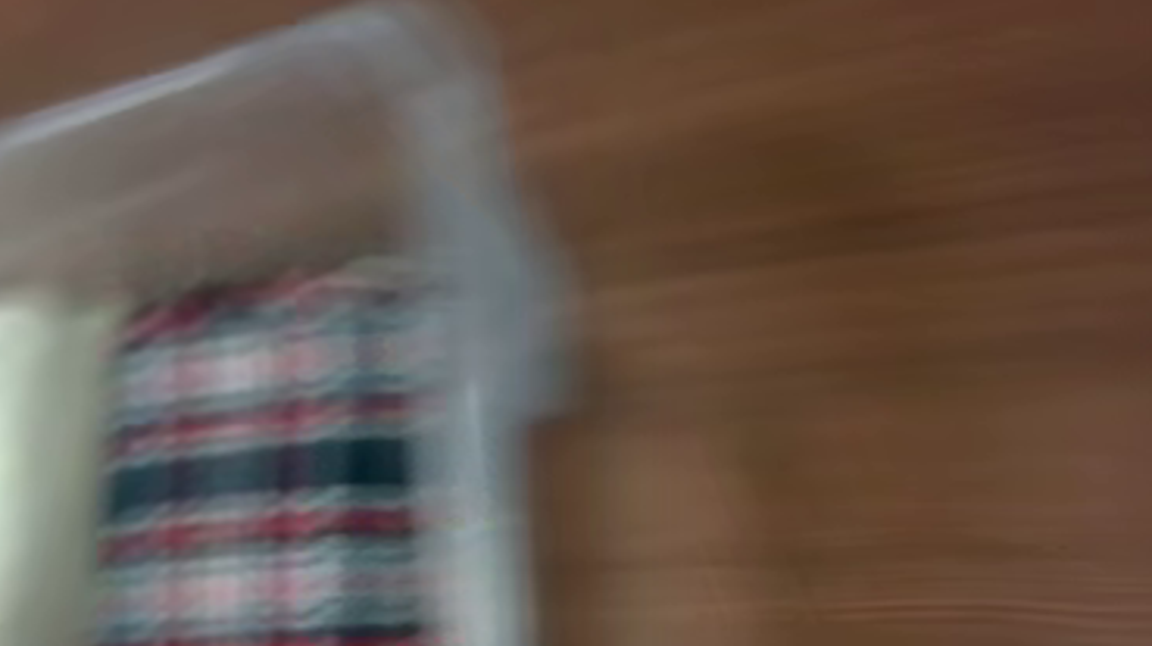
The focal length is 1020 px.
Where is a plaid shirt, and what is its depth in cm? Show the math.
Position in the image: (263, 603)
Edges: (98, 636), (421, 605)
Size in the image = sqrt((421 - 98)^2 + (636 - 605)^2) = 324 px
True size ≈ 12.0 cm
Depth = focal length * true size / size in the image = 1020 * 12.0 / 324 = 37.8 cm
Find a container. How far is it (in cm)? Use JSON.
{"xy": [291, 154], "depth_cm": 31.0}
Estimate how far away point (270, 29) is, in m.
0.444
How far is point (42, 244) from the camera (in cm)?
36.6
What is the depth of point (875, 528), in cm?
31.6
